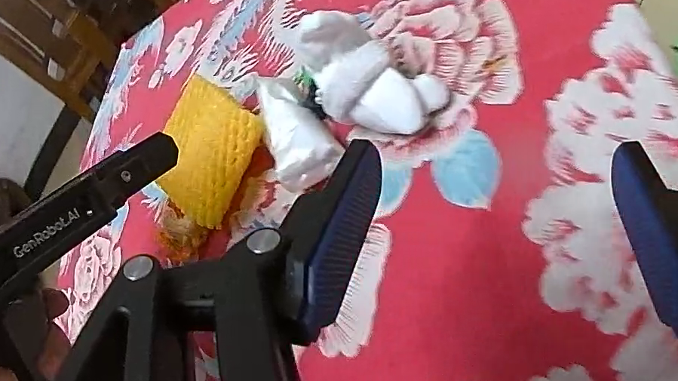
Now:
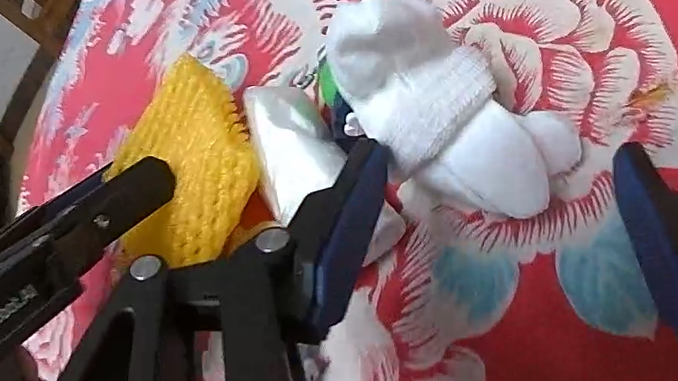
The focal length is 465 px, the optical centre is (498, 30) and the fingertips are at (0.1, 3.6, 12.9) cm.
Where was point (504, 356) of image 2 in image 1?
[402, 226]
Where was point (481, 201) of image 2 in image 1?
[382, 126]
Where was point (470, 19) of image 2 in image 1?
[395, 31]
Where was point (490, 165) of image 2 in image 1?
[387, 104]
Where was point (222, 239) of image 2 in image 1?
[231, 194]
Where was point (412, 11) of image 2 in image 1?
[341, 19]
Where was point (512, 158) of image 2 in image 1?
[400, 100]
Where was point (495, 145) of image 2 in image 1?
[390, 93]
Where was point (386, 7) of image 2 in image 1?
[325, 14]
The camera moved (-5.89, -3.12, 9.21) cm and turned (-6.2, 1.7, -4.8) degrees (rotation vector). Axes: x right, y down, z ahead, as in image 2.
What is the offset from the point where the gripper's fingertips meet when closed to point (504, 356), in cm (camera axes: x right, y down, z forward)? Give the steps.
Same point in image 1: (402, 226)
Lens distortion: too large to triangulate
Depth ~ 11.1 cm
Right of the camera ~ 0.2 cm
Down from the camera ~ 9.5 cm
Offset = (right, down, depth) - fingertips = (0.2, 9.5, 11.1) - (0.1, 3.6, 12.9) = (0.1, 5.9, -1.8) cm
Between the fingers? no
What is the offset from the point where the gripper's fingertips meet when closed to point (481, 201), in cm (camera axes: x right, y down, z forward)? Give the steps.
Same point in image 1: (382, 126)
Lens distortion: small
With the camera's turn undone = (382, 126) rotated by (6.2, -1.7, 4.8) degrees = (364, 65)
Disparity in y = 65 - 201 = -136 px
Pixels from centre = 65 - 30 = 35 px
Depth = (focal length * move down - pixels from centre * move ahead) / disparity = (465 * (-3.12) - 35 * 9.21) / (-136) = (-1450.8 - 322.35) / (-136) = -1773.15 / (-136) = 13.0 cm
Right of the camera ~ -0.5 cm
Down from the camera ~ 5.0 cm
Offset = (right, down, depth) - fingertips = (-0.5, 5.0, 13.0) - (0.1, 3.6, 12.9) = (-0.6, 1.4, 0.1) cm
Between the fingers? maybe
